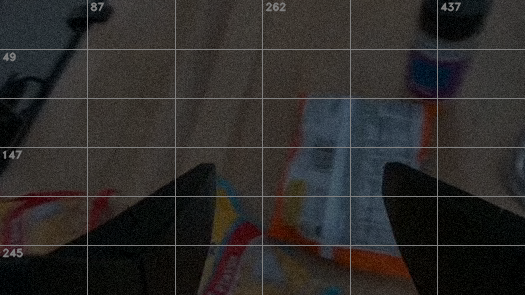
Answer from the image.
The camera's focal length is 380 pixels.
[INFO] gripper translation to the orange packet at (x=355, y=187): Right: 5 cm, down: 9 cm and forward: 13 cm.
